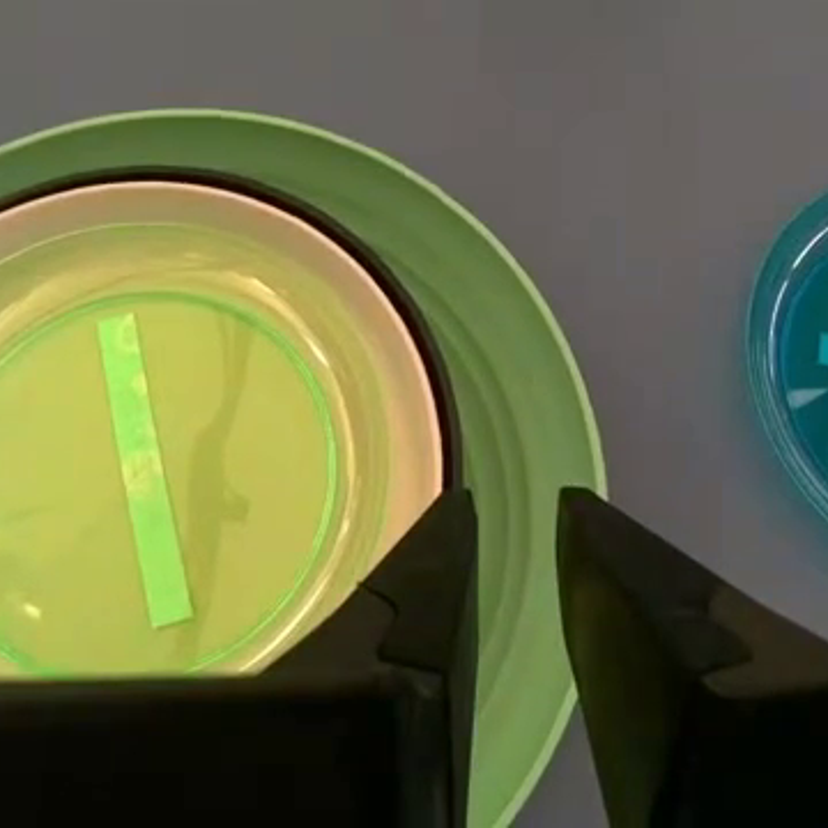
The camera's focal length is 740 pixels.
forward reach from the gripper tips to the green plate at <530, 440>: 12 centimetres.
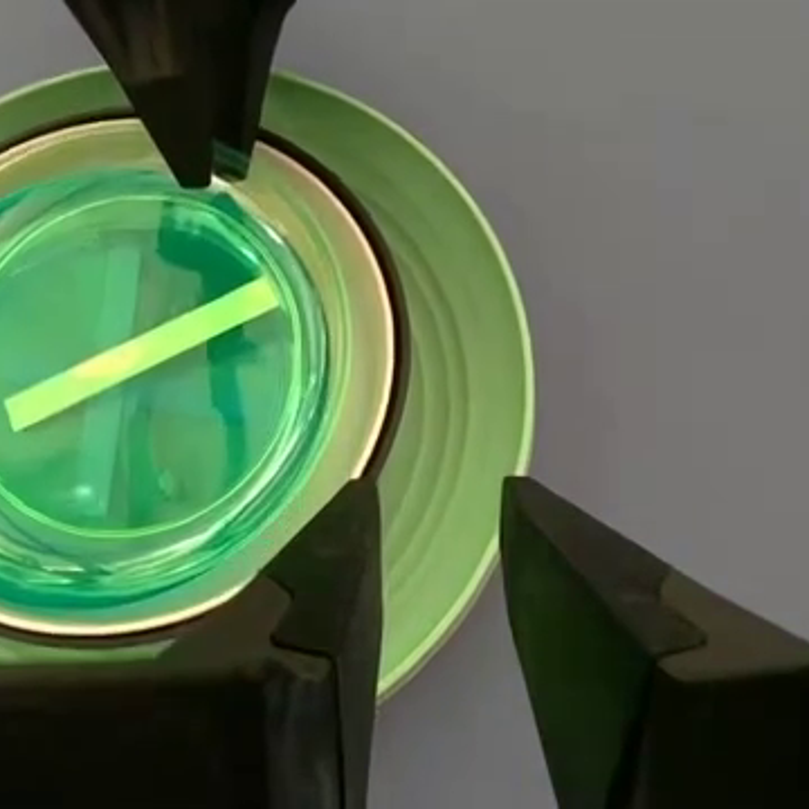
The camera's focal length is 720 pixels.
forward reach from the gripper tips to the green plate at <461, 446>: 14 centimetres.
